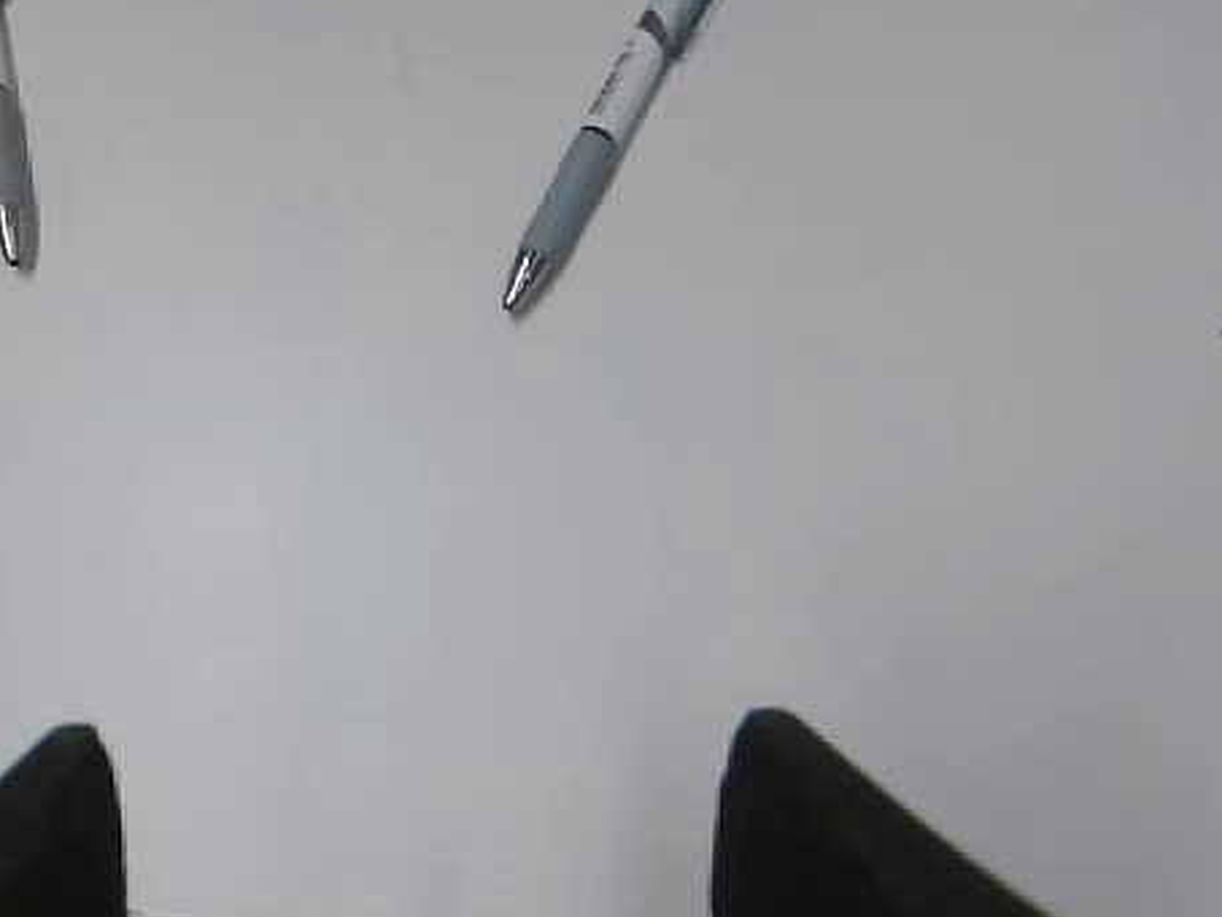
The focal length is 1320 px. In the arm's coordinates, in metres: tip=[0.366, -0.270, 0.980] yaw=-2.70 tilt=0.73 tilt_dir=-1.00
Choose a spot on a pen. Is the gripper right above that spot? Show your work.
Pen: at (600, 133)
Going straight down, the gripper lands at: (502, 898)
Gap right in the picture: about 0.032 m
Gap up in the picture: about 0.194 m
Picture right, in the arm's axes = (cos(yaw), sin(yaw)) = (cos(-2.70), sin(-2.70)) = (-0.904, -0.427)
Picture up, in the arm's axes = (-sin(yaw), cos(yaw)) = (0.427, -0.904)
Move = gap right * picture right + gap up * picture up = 0.032 * (-0.904, -0.427) + 0.194 * (0.427, -0.904) = (0.054, -0.189) m
Target = tip + move = (0.366, -0.270) + (0.054, -0.189) = (0.420, -0.459) m
Length of the move = sqrt(0.054^2 + (-0.189)^2) = 0.197 m
Lined up (within 0.02 m)? 0.197 >= 0.02, so no
